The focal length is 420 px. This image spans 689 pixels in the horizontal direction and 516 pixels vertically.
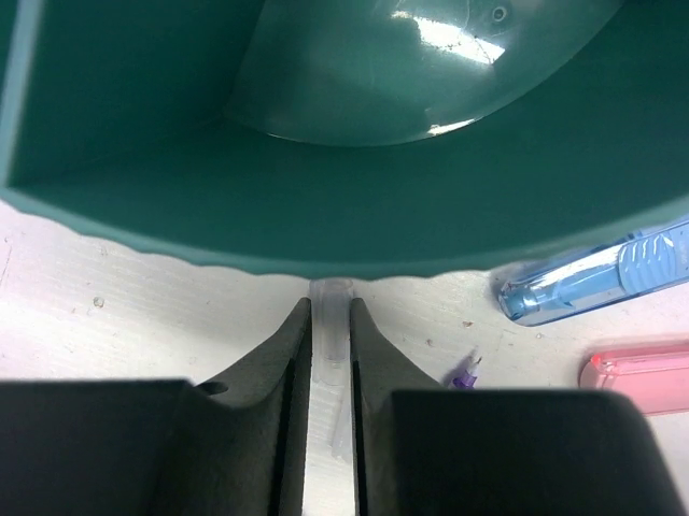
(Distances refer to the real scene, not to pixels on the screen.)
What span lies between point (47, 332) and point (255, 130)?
11.9 centimetres

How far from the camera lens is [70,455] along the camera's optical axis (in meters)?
0.03

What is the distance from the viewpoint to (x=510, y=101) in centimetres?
10.2

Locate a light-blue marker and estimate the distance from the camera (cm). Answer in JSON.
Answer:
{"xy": [603, 282], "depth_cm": 13.3}

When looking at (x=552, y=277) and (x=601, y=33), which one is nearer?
(x=601, y=33)

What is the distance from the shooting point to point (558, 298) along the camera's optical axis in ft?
0.45

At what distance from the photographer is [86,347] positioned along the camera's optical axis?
160mm

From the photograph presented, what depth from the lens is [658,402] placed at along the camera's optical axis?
15.0cm

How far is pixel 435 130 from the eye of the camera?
109 millimetres

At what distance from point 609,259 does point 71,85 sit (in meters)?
0.14

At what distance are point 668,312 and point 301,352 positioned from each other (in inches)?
5.33

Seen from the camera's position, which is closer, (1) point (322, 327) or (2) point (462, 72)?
(2) point (462, 72)

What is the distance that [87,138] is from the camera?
49 millimetres

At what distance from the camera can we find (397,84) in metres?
0.11

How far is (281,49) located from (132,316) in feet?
0.36

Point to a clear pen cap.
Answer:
(329,323)

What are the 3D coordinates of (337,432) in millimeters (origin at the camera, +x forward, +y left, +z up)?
(174, 6, -71)

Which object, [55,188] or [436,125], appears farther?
[436,125]

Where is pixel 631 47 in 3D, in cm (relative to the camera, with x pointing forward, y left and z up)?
(7.6, -5.1, 3.9)
